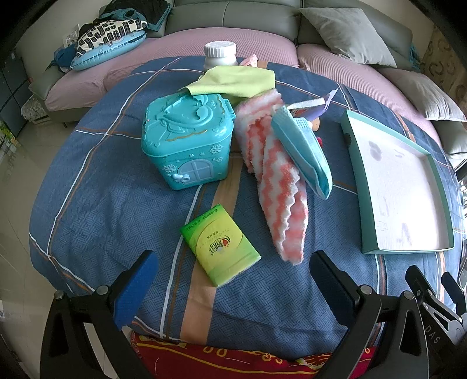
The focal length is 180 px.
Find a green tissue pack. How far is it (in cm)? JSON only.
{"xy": [220, 245], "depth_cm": 15.9}
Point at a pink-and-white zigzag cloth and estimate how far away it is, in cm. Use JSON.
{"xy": [280, 187], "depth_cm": 15.7}
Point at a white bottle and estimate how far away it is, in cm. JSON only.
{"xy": [220, 55], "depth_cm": 21.3}
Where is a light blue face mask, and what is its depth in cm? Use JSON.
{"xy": [303, 152], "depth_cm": 14.1}
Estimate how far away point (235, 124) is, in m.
0.19
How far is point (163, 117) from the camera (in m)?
0.15
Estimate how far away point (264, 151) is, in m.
0.17
